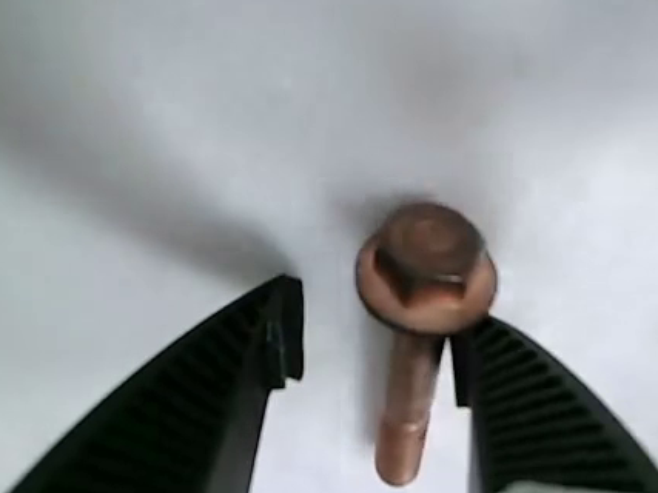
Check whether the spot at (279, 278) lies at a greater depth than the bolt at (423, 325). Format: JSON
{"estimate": true}
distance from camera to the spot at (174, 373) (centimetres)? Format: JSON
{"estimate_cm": 10.5}
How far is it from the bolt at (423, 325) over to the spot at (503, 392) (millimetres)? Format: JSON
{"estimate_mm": 21}
